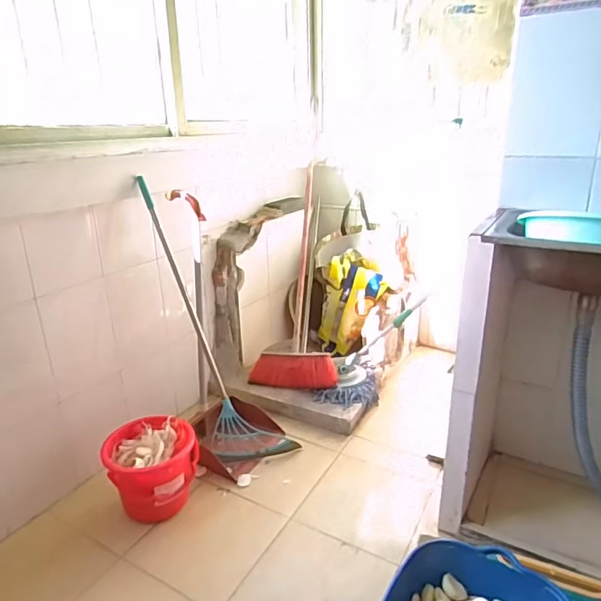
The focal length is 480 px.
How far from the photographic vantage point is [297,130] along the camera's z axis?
83.12 inches

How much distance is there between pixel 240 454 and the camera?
1.454 metres

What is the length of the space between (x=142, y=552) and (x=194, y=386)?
0.634 metres

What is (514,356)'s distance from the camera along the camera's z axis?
4.475ft

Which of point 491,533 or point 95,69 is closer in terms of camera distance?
point 491,533

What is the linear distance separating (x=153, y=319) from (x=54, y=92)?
2.278 feet

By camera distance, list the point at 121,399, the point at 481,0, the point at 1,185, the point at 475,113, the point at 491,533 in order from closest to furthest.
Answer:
the point at 1,185, the point at 491,533, the point at 121,399, the point at 481,0, the point at 475,113

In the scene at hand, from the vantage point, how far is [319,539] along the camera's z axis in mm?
1201

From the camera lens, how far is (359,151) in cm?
225.5

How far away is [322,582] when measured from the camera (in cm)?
107.0

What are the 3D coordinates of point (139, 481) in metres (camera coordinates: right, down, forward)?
(-0.401, 0.450, 1.192)

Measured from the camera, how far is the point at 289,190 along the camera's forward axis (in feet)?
6.965

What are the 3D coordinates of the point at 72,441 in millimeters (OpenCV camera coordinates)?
(-645, 399, 1352)

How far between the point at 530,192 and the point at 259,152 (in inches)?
48.91

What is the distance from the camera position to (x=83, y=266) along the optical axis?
130.6cm

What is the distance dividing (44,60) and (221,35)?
1.022 meters

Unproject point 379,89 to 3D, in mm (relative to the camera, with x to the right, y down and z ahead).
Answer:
(346, -925, 2101)

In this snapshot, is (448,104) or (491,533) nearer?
(491,533)

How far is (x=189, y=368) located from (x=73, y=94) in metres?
0.914

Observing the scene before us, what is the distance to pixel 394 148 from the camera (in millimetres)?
2182

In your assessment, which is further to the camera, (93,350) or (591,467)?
(93,350)

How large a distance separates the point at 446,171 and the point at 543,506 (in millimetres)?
1342

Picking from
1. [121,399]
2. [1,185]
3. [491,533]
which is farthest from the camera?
[121,399]
